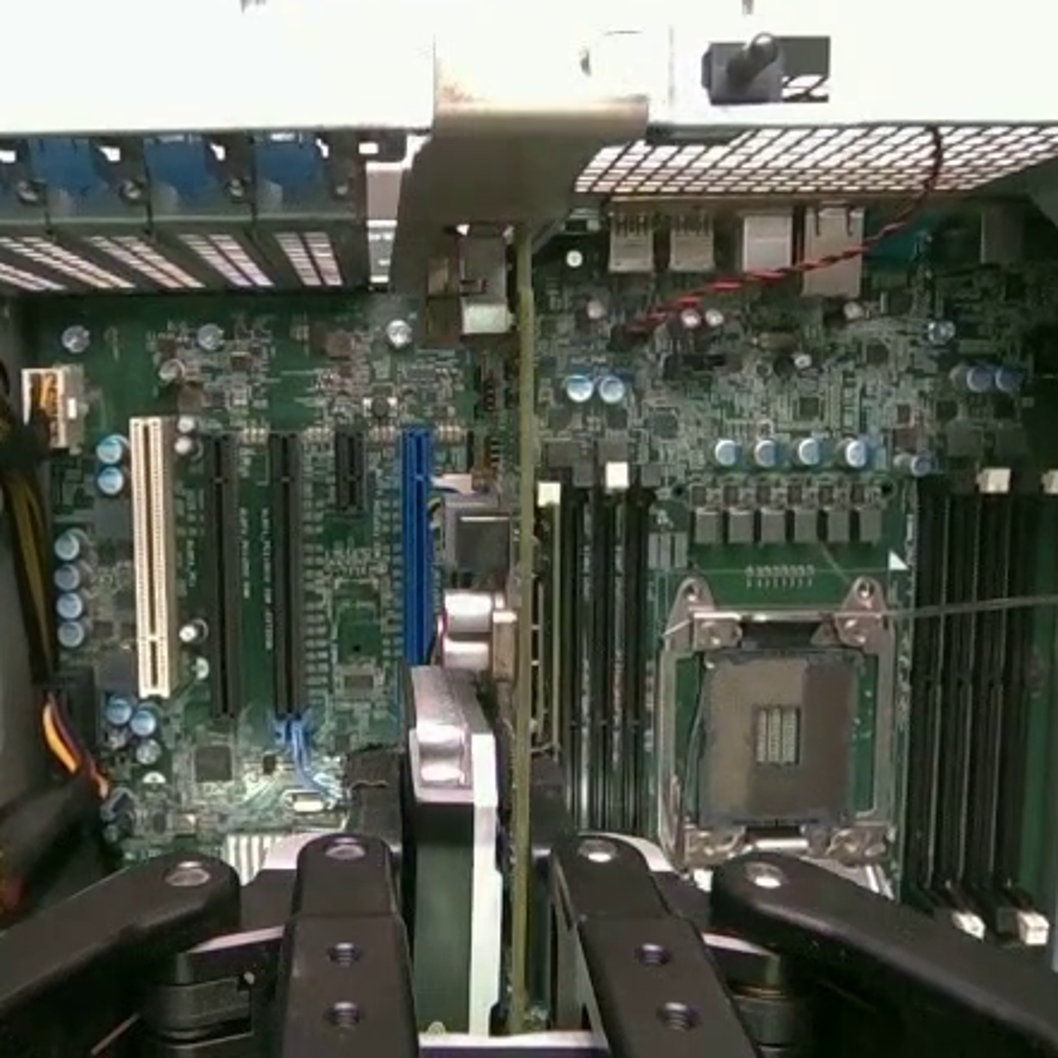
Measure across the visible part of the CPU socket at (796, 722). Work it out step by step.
Physical size ≈ 7.5 cm
Endpoints: (659, 722), (891, 722)
Size in the image = 891 − 659 = 232 px
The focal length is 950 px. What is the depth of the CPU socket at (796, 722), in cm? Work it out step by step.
Depth = focal length × physical size / size in the image = 950 × 7.5 / 232 = 30.7 cm
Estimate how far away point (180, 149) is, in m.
0.168
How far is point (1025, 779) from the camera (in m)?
0.302
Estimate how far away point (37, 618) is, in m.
0.288
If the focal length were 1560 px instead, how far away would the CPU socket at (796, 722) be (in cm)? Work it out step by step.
Depth = focal length × physical size / size in the image = 1560 × 7.5 / 232 = 50.4 cm
